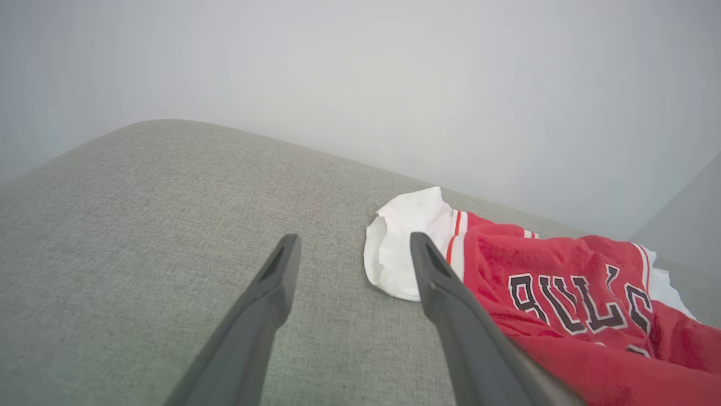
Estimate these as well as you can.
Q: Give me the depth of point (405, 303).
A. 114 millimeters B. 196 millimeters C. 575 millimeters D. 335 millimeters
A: B.
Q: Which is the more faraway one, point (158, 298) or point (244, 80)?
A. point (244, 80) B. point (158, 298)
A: A.
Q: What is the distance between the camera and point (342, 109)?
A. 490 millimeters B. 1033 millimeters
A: A.
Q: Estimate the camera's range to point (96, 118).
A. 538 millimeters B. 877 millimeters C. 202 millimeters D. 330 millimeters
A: A.
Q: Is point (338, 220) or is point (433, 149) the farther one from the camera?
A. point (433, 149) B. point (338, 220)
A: A.
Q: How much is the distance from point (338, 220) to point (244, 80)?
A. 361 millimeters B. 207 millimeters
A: A.
